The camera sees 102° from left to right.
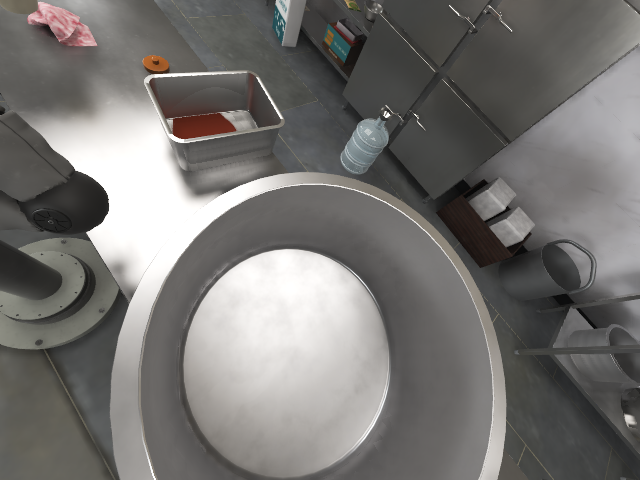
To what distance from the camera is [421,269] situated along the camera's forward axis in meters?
0.668

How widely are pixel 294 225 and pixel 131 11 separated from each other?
1177mm

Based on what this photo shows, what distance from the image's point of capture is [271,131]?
2.866ft

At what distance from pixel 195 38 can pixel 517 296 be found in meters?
3.612

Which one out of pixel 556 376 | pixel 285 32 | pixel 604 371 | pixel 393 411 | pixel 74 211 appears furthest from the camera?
pixel 285 32

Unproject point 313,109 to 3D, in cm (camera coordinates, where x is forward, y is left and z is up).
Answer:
(244.5, 6.1, 121.6)

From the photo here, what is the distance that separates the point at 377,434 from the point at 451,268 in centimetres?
47.7

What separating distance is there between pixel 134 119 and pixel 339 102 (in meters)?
2.144

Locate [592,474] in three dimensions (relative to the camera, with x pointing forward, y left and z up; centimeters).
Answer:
(185.6, -192.7, -165.8)

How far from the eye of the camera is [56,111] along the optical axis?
31.58 inches

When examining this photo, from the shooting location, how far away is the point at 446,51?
1676mm

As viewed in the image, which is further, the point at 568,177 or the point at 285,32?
the point at 285,32

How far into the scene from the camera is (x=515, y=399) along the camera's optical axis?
6.229ft

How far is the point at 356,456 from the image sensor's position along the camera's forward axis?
0.661 m

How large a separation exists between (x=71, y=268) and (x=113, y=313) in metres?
0.287

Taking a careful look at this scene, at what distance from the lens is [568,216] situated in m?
2.095

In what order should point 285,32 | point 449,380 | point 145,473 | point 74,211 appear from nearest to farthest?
point 145,473 < point 74,211 < point 449,380 < point 285,32

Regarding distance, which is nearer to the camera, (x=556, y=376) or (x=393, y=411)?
(x=393, y=411)

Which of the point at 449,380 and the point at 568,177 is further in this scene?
the point at 568,177

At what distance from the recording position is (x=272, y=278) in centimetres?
80.7

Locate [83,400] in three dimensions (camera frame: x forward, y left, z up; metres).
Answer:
(1.180, 1.064, -0.722)

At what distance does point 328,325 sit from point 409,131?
1.874 meters

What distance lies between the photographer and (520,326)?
2195 millimetres
